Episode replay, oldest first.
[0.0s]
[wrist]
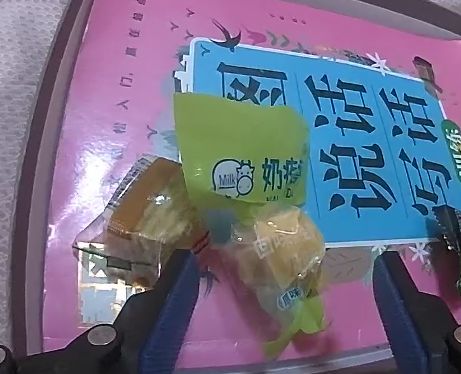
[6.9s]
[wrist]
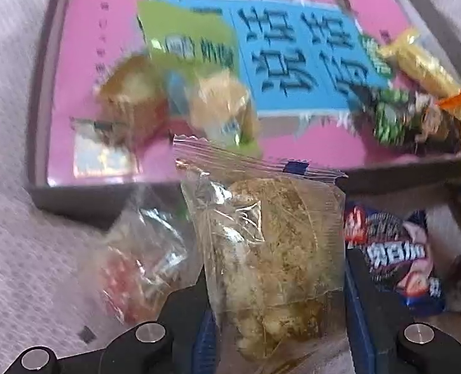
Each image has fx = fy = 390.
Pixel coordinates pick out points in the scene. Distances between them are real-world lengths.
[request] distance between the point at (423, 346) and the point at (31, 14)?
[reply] 269 mm
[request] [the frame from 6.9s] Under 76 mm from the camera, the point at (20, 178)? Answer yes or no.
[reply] No
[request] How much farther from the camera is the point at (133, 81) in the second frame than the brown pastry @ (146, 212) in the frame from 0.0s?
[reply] 51 mm
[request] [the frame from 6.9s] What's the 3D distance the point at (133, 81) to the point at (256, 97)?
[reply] 78 mm
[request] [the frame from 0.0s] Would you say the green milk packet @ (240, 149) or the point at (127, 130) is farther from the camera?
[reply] The point at (127, 130)
